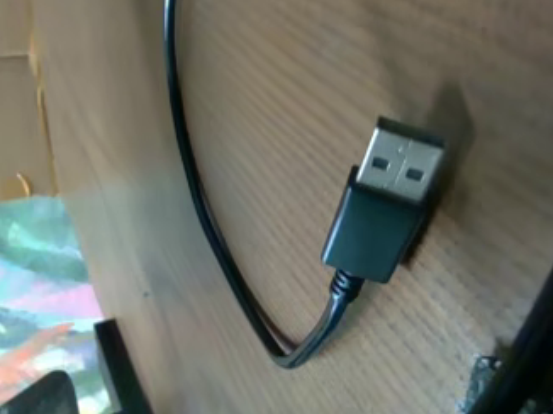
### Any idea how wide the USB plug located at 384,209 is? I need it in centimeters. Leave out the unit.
1.5

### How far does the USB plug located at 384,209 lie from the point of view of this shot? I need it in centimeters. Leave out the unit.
9.8

